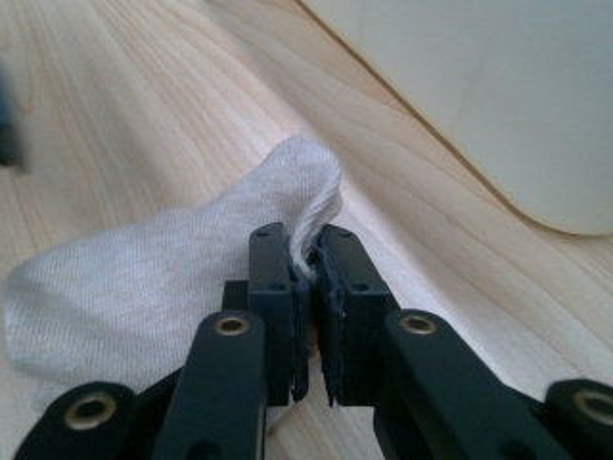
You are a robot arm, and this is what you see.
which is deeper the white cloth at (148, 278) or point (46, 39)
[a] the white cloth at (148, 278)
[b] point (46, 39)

b

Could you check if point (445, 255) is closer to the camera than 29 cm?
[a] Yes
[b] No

a

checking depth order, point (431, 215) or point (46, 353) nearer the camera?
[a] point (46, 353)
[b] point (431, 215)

a

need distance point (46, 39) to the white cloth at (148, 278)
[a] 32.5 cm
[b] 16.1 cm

b

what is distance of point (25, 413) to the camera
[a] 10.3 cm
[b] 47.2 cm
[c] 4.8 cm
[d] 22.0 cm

a

